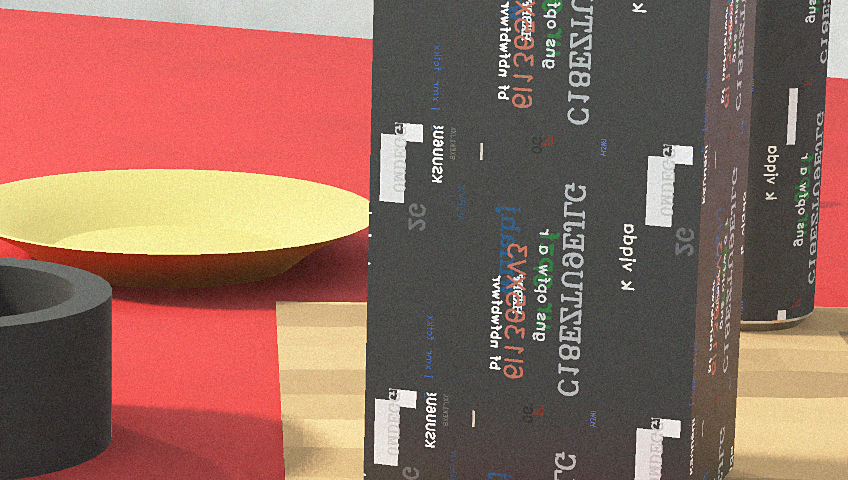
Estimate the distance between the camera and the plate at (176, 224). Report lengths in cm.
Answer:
121.2 cm
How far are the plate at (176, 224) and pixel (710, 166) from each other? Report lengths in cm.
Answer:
43.6 cm
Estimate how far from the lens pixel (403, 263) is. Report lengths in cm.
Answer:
84.2 cm
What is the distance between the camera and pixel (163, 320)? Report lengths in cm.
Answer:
106.6 cm
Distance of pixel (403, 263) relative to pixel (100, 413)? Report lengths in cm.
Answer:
11.8 cm
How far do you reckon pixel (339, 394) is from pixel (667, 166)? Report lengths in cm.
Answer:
19.5 cm
